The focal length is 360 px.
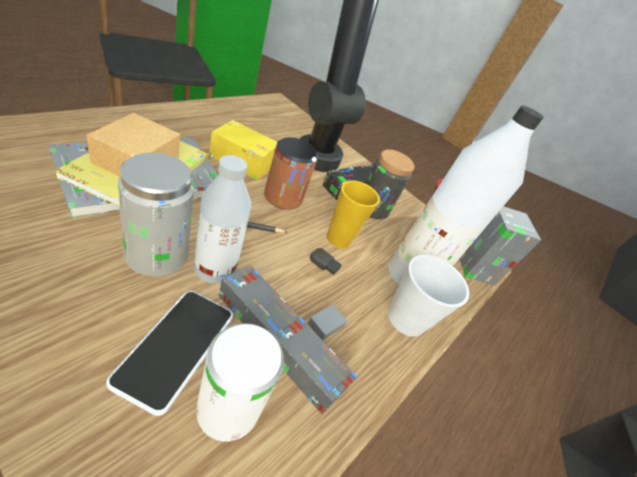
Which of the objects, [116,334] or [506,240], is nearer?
[116,334]

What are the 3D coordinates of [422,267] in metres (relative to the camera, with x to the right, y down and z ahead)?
(0.155, 0.043, 0.537)

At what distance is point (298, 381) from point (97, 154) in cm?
43.6

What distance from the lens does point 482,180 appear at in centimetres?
45.9

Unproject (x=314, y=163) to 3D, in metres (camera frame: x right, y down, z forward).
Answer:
(-0.007, -0.126, 0.606)

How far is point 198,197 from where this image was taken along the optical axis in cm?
60.9

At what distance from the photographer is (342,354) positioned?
480 mm

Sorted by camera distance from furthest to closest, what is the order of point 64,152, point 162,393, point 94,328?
point 64,152
point 94,328
point 162,393

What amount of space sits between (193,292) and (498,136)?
1.428ft

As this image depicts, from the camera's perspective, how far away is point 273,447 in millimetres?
376

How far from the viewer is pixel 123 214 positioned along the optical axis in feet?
1.355

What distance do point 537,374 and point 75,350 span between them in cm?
181.1

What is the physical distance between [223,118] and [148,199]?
1.611 ft

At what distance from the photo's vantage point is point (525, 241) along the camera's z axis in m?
0.608

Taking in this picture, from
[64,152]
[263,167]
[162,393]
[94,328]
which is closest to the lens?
[162,393]

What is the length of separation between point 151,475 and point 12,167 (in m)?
0.487

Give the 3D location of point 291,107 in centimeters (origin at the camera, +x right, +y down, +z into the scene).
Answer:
(-7.4, -35.3, 97.2)

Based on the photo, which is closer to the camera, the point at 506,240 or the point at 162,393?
the point at 162,393

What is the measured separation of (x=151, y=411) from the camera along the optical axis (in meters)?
0.360

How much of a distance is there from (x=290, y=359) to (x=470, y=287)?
1.306 feet

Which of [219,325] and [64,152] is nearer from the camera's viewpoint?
[219,325]

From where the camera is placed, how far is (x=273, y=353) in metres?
0.318

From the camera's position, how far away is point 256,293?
0.461 meters
